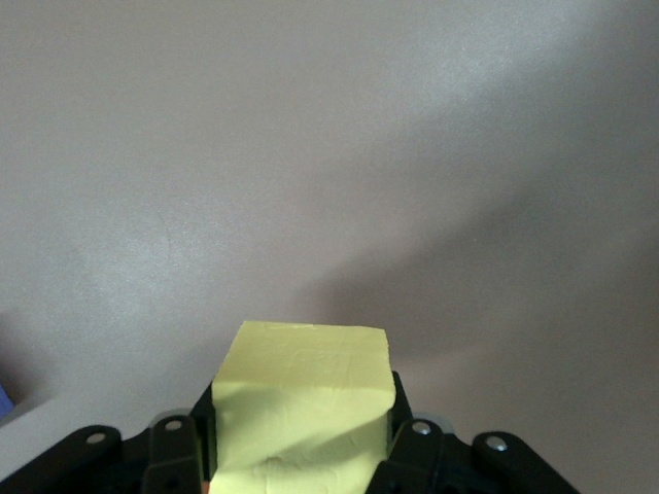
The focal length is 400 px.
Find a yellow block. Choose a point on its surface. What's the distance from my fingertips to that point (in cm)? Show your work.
Where the fingertips would meet: at (307, 402), depth ≈ 16.4 cm
Yellow block: at (305, 393), depth ≈ 12.4 cm
Forward = object depth - fingertip depth = 12.4 - 16.4 = -4.0 cm
Right of the fingertips ≈ 0.2 cm
Down from the fingertips ≈ -1.8 cm
Straight-line distance = √(forward² + right² + down²) = √((-4.0)² + 0.2² + (-1.8)²) = 4.4 cm
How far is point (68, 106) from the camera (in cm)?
23.9
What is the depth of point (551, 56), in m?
0.24
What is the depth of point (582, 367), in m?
0.27
